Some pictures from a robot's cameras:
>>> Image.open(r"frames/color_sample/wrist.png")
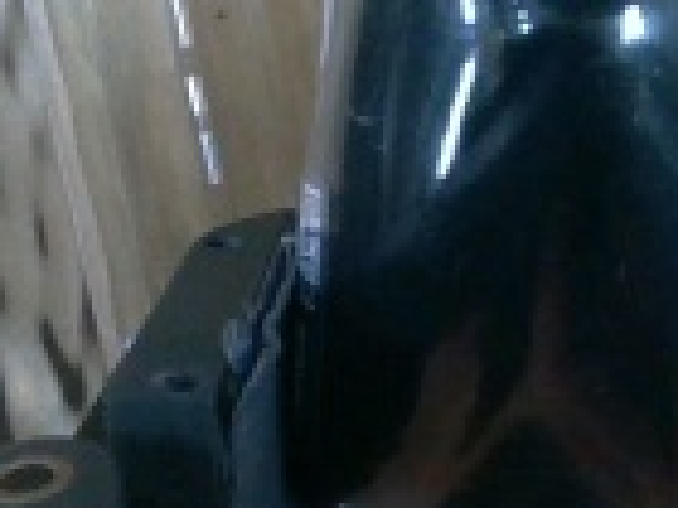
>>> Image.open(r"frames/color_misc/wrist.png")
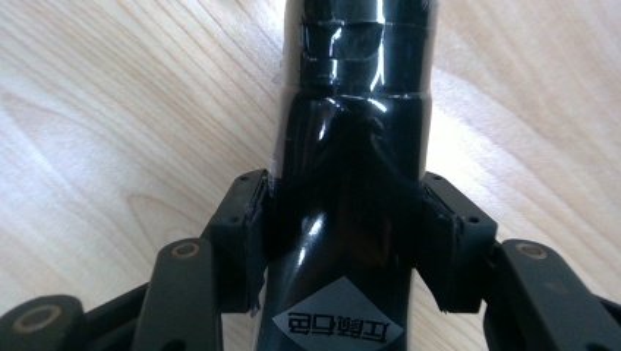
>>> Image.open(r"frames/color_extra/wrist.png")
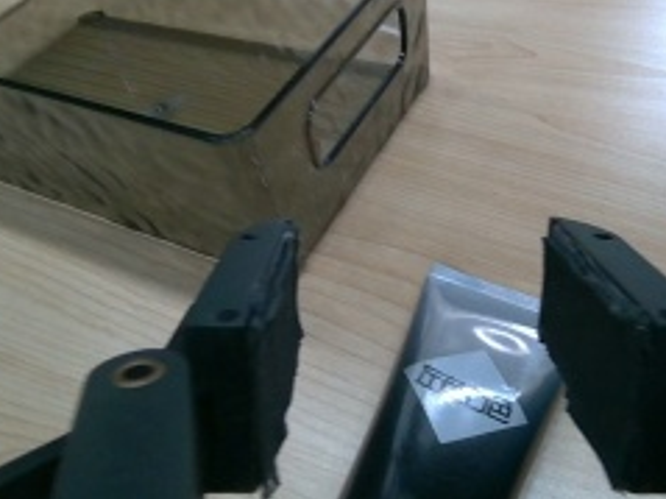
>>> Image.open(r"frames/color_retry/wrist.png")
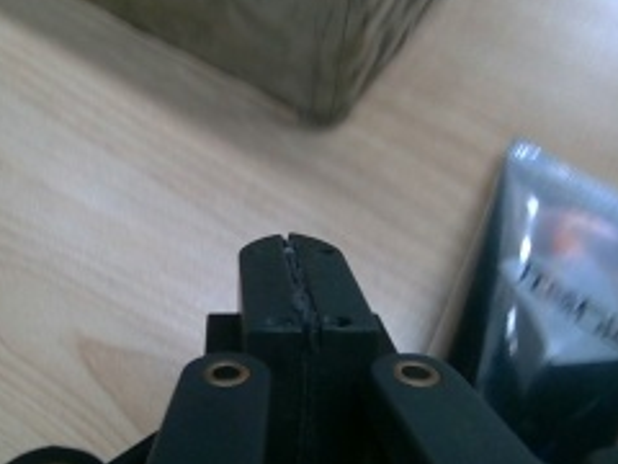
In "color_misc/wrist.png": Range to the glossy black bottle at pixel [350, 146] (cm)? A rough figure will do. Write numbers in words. seven centimetres
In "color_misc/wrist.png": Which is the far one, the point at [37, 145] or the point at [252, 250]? the point at [37, 145]
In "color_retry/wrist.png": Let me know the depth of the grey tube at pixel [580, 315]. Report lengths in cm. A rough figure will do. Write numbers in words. fifteen centimetres
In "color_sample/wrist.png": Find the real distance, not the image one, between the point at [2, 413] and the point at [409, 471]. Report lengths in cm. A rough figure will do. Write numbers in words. six centimetres
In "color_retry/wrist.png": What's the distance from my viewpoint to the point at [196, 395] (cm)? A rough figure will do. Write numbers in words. six centimetres
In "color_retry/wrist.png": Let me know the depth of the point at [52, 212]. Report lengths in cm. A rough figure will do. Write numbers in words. seventeen centimetres
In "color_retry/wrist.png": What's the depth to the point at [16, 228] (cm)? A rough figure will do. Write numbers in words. seventeen centimetres
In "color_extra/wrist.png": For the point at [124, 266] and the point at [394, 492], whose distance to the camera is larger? the point at [124, 266]
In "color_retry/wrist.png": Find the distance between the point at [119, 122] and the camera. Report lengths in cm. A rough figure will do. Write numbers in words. nineteen centimetres
